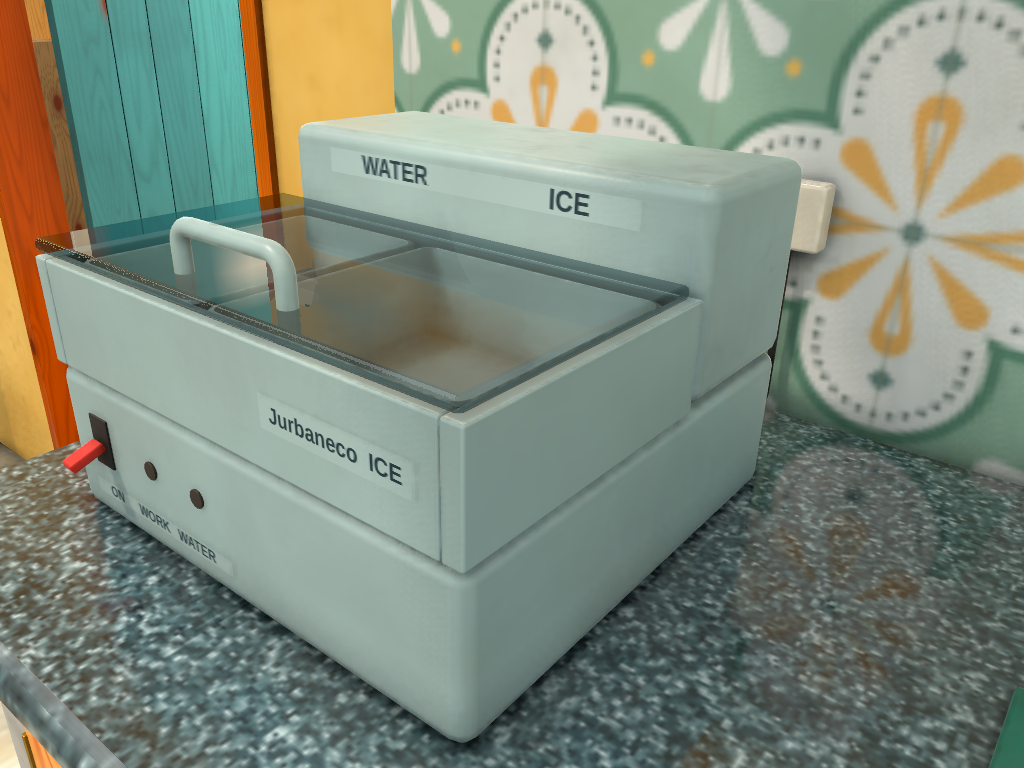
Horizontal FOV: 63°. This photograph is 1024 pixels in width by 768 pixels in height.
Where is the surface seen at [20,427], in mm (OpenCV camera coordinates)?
(-1308, 116, 2244)

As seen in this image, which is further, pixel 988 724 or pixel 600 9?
pixel 600 9

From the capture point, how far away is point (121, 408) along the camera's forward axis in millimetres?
579

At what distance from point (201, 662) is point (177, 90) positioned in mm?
1880

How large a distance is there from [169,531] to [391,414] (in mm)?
284

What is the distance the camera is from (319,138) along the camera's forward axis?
711 mm

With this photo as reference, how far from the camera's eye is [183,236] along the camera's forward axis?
0.501 metres

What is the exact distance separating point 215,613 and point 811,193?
0.580 meters

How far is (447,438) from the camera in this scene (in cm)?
37.5

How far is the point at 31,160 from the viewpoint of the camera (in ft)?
6.095

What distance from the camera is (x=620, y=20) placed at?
81.8 centimetres

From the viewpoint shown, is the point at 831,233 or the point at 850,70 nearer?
the point at 850,70

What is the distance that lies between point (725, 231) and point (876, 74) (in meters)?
0.282

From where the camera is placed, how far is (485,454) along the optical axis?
15.21 inches

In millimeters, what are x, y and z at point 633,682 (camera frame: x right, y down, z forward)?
(73, 178, 504)

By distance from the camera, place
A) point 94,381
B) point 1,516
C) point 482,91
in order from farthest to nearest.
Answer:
point 482,91, point 1,516, point 94,381

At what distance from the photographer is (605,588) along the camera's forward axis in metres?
0.533

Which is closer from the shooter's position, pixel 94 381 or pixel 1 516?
pixel 94 381

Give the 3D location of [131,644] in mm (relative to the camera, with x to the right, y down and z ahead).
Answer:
(-236, 162, 524)

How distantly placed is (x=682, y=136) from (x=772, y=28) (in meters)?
0.125

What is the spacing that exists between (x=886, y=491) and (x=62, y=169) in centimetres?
232.8

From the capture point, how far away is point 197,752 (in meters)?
0.450

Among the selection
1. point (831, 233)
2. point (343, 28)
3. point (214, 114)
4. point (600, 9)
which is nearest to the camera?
point (831, 233)
